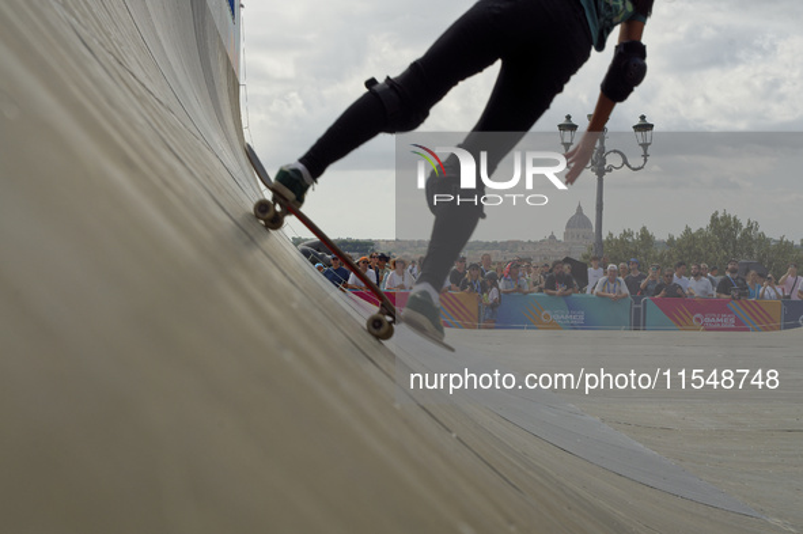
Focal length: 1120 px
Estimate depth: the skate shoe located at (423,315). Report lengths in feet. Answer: 11.2
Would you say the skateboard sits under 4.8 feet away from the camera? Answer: No.
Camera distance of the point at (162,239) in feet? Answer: 8.2
